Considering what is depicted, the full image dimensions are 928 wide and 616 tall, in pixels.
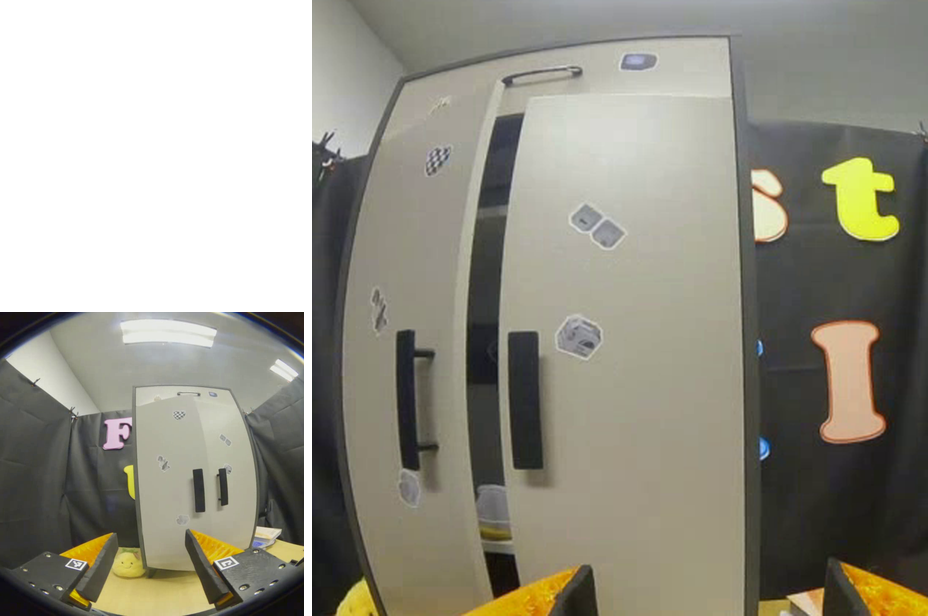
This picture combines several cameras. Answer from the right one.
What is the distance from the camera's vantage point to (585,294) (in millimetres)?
468

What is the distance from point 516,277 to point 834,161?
107.8 centimetres

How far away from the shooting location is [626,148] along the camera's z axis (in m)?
0.506

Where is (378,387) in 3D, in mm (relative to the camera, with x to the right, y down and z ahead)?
(-296, 93, 504)

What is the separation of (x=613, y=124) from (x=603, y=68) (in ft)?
0.589

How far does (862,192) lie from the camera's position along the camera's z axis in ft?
3.704

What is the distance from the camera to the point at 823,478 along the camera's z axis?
3.084ft

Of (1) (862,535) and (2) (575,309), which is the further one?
(1) (862,535)

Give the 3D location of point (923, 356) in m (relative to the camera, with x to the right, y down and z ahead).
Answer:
(0.745, 0.116, 0.979)

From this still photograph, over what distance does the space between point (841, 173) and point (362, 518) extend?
4.489 ft

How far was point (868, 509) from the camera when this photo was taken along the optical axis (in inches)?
35.46

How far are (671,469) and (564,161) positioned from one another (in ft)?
1.278

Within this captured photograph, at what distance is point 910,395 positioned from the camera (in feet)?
3.156

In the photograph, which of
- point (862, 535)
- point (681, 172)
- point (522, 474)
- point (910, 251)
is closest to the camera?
point (522, 474)

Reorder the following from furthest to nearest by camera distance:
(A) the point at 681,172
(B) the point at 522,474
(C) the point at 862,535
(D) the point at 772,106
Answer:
(D) the point at 772,106 > (C) the point at 862,535 > (A) the point at 681,172 > (B) the point at 522,474

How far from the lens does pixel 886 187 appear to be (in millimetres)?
1124

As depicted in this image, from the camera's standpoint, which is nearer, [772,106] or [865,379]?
[865,379]

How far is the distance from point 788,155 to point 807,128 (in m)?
0.148

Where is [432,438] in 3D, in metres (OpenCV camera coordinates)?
(-0.208, 0.149, 0.460)

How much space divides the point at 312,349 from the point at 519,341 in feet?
2.778

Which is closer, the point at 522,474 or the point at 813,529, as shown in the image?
the point at 522,474

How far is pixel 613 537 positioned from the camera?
0.424m

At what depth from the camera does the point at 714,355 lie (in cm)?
46.7
